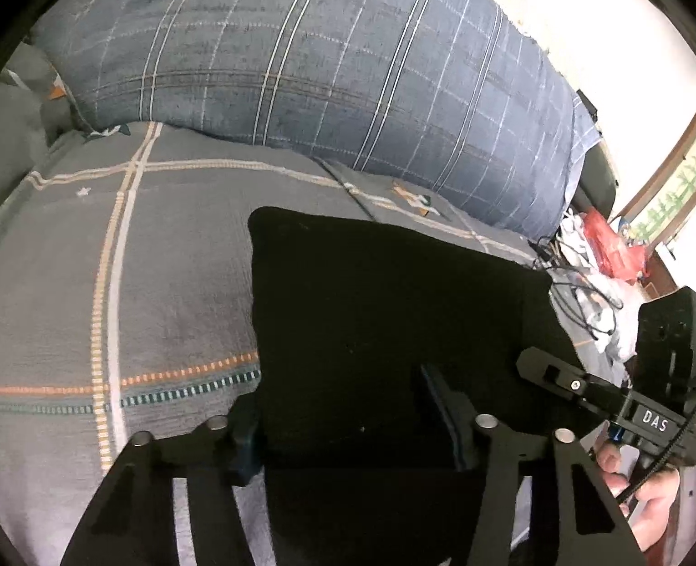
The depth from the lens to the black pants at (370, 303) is one hundred twenty-nine millimetres.
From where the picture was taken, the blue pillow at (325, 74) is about two hundred eighty-five millimetres away.
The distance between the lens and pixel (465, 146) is four hundred twelve millimetres.
